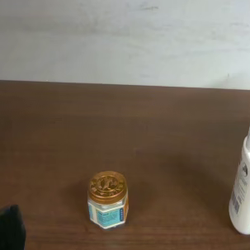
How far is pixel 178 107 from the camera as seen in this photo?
0.533 metres

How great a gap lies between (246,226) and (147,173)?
14.6cm

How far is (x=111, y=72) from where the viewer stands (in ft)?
2.085

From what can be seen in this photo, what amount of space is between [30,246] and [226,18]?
0.525 m

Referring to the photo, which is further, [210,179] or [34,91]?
[34,91]

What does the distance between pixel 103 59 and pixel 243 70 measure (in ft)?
1.059

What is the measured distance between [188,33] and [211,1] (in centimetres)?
7.7

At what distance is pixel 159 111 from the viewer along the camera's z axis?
0.525m

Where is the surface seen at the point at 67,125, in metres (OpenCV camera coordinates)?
(-0.100, 0.000, 0.489)

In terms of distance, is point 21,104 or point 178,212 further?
point 21,104

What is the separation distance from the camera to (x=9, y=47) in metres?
0.643

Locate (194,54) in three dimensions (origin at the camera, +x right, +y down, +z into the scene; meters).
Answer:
(0.155, -0.157, 0.584)

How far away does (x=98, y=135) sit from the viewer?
1.496ft

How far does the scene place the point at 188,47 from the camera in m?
0.578

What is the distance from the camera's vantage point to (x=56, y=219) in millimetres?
311

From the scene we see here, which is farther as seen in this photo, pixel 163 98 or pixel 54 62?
pixel 54 62

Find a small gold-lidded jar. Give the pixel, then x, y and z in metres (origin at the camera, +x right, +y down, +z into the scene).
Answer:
[107,200], at (-0.016, 0.075, 0.269)

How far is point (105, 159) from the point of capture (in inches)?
15.74
